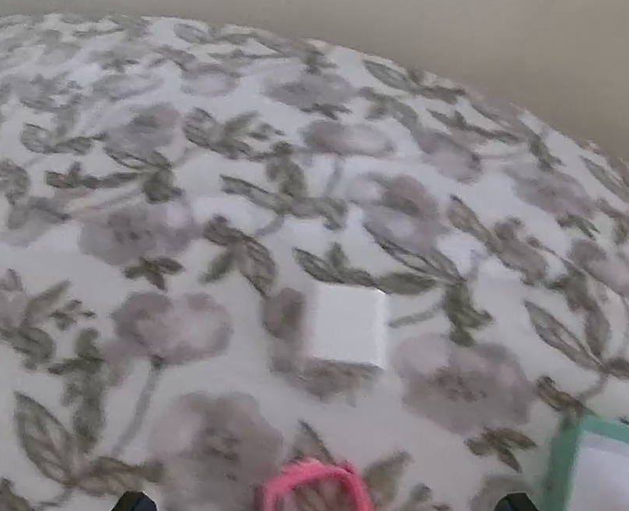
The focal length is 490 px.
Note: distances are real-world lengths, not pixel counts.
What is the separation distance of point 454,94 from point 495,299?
221 mm

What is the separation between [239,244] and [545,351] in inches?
7.38

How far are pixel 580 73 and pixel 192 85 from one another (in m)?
0.35

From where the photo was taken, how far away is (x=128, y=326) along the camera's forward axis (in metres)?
0.25

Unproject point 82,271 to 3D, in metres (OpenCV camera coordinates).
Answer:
(-0.136, 0.004, 0.262)

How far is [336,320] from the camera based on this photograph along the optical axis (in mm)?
226

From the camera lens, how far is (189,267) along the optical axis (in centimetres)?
27.2

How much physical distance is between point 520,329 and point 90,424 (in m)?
0.24

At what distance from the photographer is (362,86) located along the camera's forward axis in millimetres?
403

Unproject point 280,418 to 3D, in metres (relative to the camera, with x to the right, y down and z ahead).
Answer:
(-0.016, 0.077, 0.219)

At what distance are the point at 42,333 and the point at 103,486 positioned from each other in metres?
0.10

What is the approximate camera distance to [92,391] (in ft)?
0.72

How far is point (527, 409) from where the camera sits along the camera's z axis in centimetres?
22.8

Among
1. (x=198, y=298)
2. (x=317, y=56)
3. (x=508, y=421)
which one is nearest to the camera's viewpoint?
(x=508, y=421)

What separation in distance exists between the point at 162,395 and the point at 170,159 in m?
0.18

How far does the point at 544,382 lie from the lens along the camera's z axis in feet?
0.78

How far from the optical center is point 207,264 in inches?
10.78

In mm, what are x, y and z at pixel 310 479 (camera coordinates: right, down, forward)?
(-2, 100, 201)

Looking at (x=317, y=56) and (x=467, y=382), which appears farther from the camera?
(x=317, y=56)

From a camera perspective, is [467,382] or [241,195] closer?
[467,382]

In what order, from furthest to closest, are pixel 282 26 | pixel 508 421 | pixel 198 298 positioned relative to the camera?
pixel 282 26 → pixel 198 298 → pixel 508 421

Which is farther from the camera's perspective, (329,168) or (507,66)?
(507,66)

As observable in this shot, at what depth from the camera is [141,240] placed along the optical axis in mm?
280
